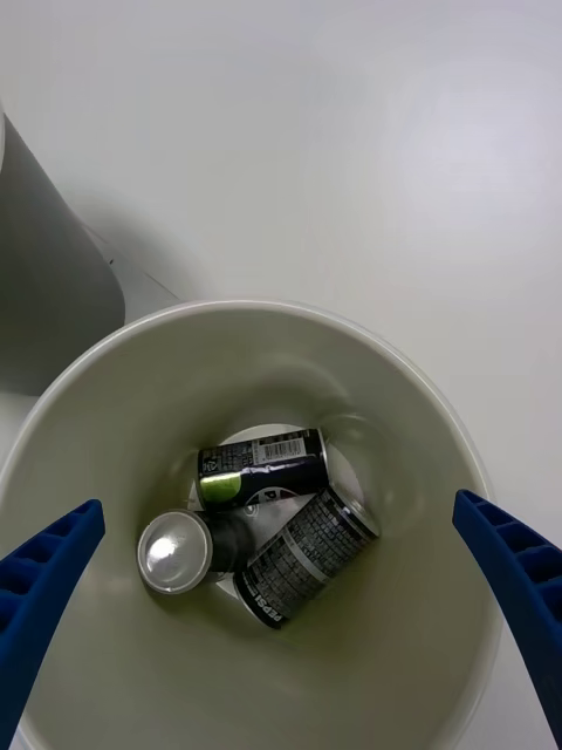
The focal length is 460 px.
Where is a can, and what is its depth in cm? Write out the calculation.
Position in the image: (328, 532)
Endpoints: (249, 609), (359, 503)
Span in pixels = √((359 - 249)² + (609 - 503)²) = 153 px
True span ≈ 10.5 cm
Distance from the camera = focal length · true span / span in pixels = 460 · 10.5 / 153 = 31.6 cm
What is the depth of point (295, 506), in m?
0.38
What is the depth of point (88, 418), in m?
0.22
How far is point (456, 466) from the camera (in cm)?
19.0
